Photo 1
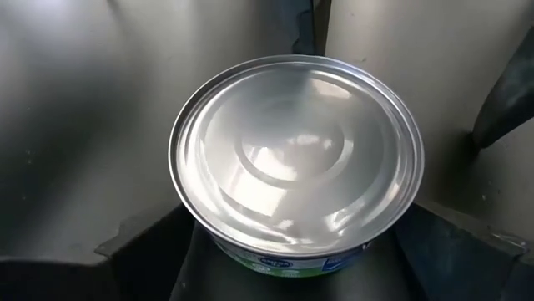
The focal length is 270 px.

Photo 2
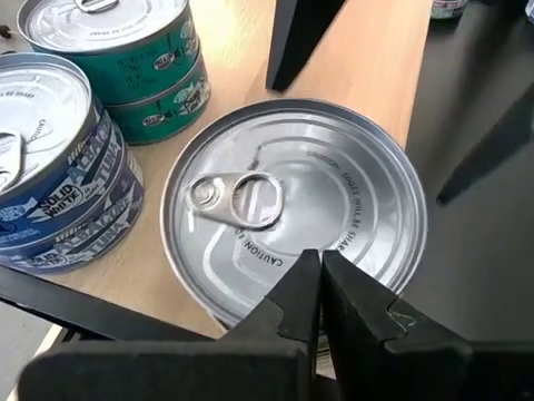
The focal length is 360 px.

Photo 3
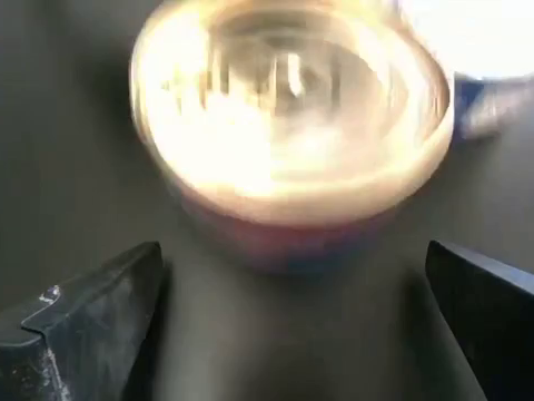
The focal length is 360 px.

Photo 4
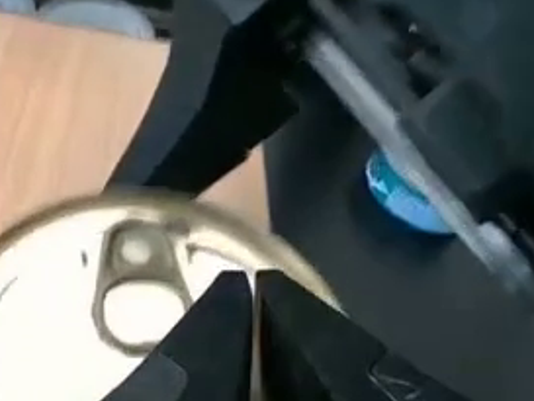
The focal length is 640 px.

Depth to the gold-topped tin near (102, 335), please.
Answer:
12.2cm.
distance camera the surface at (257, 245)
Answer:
13.9cm.
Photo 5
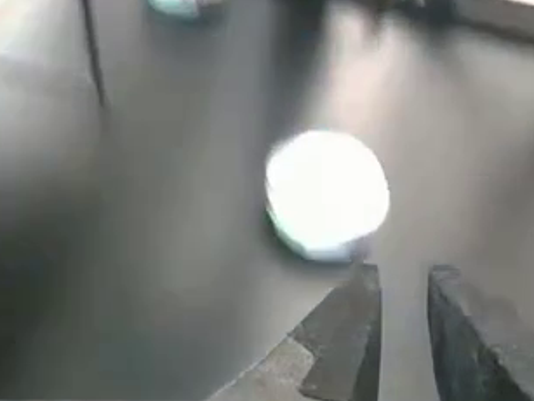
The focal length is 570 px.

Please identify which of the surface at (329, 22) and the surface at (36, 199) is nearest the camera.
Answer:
The surface at (36, 199).
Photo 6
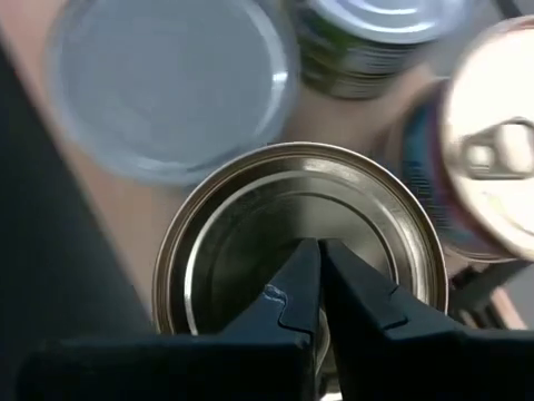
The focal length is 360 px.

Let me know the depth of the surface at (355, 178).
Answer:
11.1cm.
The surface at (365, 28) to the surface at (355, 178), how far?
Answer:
6.6cm.
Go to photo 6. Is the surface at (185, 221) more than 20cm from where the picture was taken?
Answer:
Nope.
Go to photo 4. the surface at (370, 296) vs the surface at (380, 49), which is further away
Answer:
The surface at (370, 296).
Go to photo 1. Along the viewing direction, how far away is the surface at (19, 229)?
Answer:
12.3cm.
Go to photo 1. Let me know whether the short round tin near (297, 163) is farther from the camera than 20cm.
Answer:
Nope.
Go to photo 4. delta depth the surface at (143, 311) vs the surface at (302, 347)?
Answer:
5.0cm.
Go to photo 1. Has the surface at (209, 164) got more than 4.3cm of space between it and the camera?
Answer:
Yep.
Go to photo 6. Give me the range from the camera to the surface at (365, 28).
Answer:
13.7cm.
